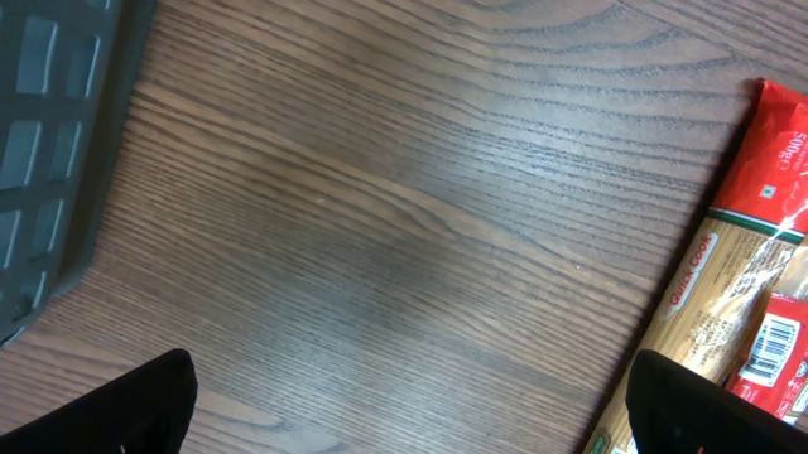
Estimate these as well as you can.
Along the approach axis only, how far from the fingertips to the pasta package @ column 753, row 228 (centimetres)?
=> 10 cm
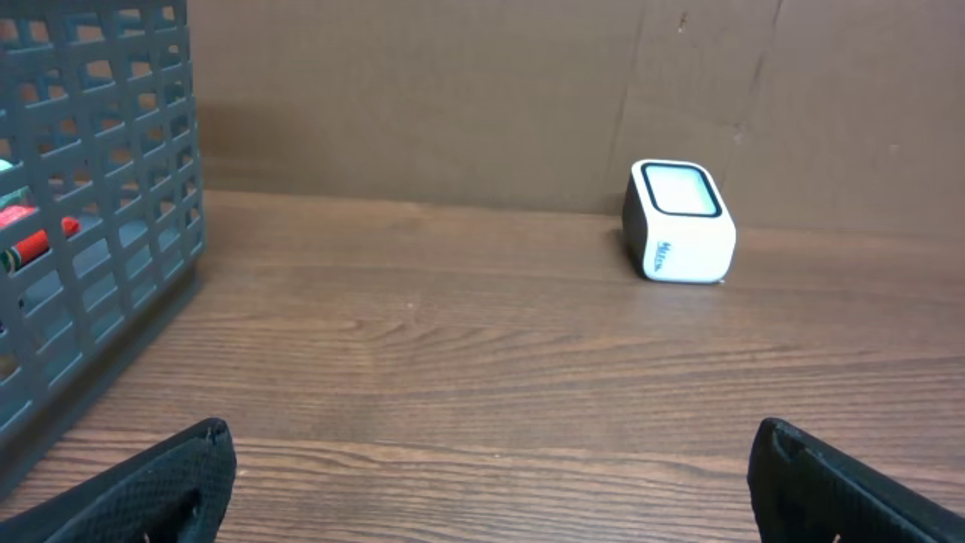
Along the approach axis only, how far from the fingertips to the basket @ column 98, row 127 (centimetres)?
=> 21 cm
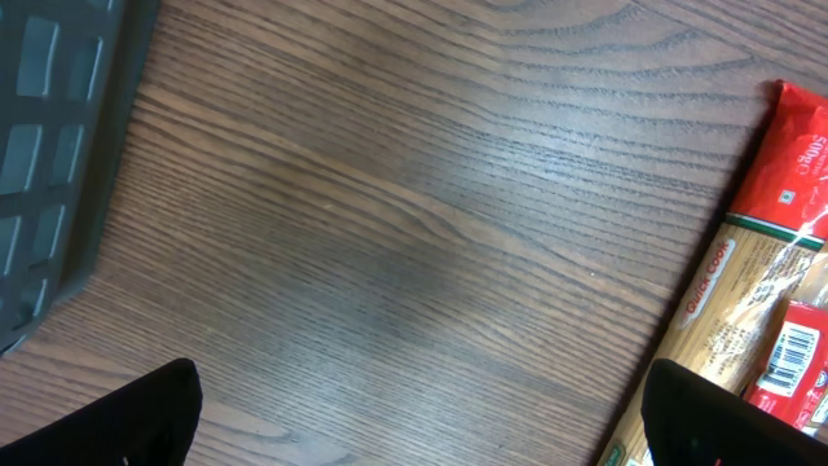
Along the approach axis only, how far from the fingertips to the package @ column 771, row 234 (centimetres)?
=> 11 cm
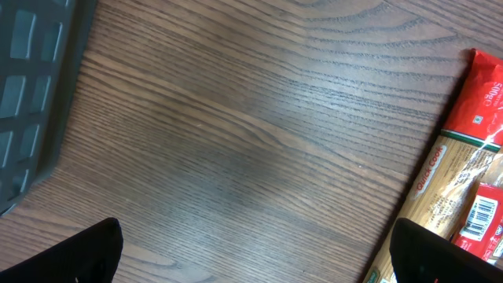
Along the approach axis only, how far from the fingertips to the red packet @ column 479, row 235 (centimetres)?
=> 7 cm
